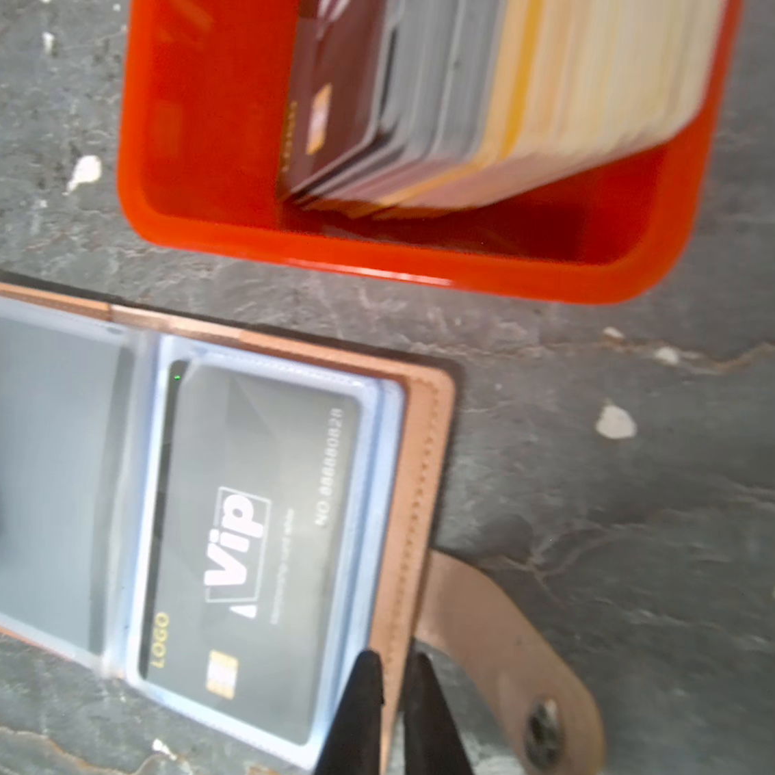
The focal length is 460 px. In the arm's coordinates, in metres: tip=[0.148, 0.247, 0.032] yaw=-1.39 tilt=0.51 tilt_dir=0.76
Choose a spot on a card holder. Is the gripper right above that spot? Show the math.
Card holder: at (433, 462)
Going straight down, the gripper lands at: (411, 628)
Offset right in the picture: about 0.004 m
Offset up in the picture: about 0.038 m
Picture right, in the arm's axes = (cos(yaw), sin(yaw)) = (cos(-1.39), sin(-1.39)) = (0.180, -0.984)
Picture up, in the arm's axes = (-sin(yaw), cos(yaw)) = (0.984, 0.180)
Move = offset right * picture right + offset up * picture up = 0.004 * (0.180, -0.984) + 0.038 * (0.984, 0.180) = (0.038, 0.003) m
Goal = tip + move = (0.148, 0.247) + (0.038, 0.003) = (0.186, 0.250) m
Length of the move = sqrt(0.038^2 + 0.003^2) = 0.038 m
Lined up (within 0.02 m)? 0.038 >= 0.02, so no
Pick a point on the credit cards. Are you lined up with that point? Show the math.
Credit cards: at (511, 93)
Going straight down, the gripper lands at: (411, 628)
Offset right in the picture: about 0.023 m
Offset up in the picture: about 0.094 m
Picture right, in the arm's axes = (cos(yaw), sin(yaw)) = (cos(-1.39), sin(-1.39)) = (0.180, -0.984)
Picture up, in the arm's axes = (-sin(yaw), cos(yaw)) = (0.984, 0.180)
Move = offset right * picture right + offset up * picture up = 0.023 * (0.180, -0.984) + 0.094 * (0.984, 0.180) = (0.097, -0.006) m
Goal = tip + move = (0.148, 0.247) + (0.097, -0.006) = (0.245, 0.241) m
Length of the move = sqrt(0.097^2 + (-0.006)^2) = 0.097 m
Lined up (within 0.02 m)? 0.097 >= 0.02, so no
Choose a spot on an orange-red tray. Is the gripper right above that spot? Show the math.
Orange-red tray: at (205, 142)
Going straight down, the gripper lands at: (411, 628)
Offset right in the picture: about -0.037 m
Offset up in the picture: about 0.101 m
Picture right, in the arm's axes = (cos(yaw), sin(yaw)) = (cos(-1.39), sin(-1.39)) = (0.180, -0.984)
Picture up, in the arm's axes = (-sin(yaw), cos(yaw)) = (0.984, 0.180)
Move = offset right * picture right + offset up * picture up = -0.037 * (0.180, -0.984) + 0.101 * (0.984, 0.180) = (0.093, 0.055) m
Goal = tip + move = (0.148, 0.247) + (0.093, 0.055) = (0.241, 0.302) m
Length of the move = sqrt(0.093^2 + 0.055^2) = 0.108 m
Lined up (within 0.02 m)? 0.108 >= 0.02, so no
